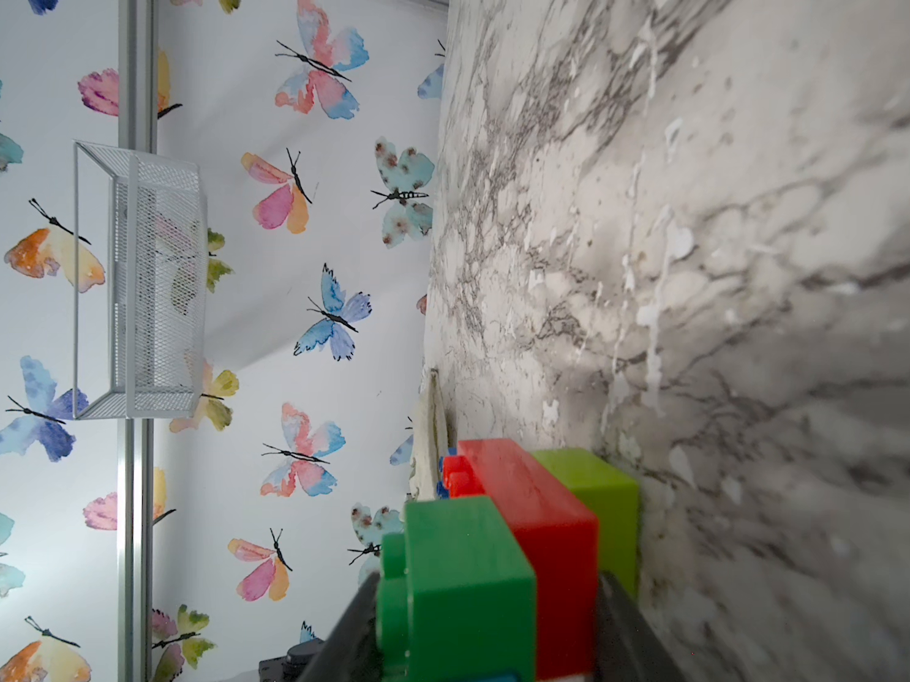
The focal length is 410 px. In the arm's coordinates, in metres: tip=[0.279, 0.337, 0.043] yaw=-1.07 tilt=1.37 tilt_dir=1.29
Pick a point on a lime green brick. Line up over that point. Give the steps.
Lime green brick: pixel (597, 483)
Going straight down, the gripper lands at: (632, 592)
Gap right in the image: about 0.008 m, after correcting for the viewing angle (in raw pixels, the point is left of the landing spot)
Gap up in the image: about 0.024 m
Image right, in the arm's axes = (cos(yaw), sin(yaw)) = (cos(-1.07), sin(-1.07)) = (0.480, -0.877)
Image up, in the arm's axes = (-sin(yaw), cos(yaw)) = (0.877, 0.480)
Move = gap right * image right + gap up * image up = 0.008 * (0.480, -0.877) + 0.024 * (0.877, 0.480) = (0.025, 0.005) m
Target = tip + move = (0.279, 0.337) + (0.025, 0.005) = (0.304, 0.342) m
Length of the move = sqrt(0.025^2 + 0.005^2) = 0.025 m
Already lined up (within 0.02 m)? 0.025 >= 0.02, so no
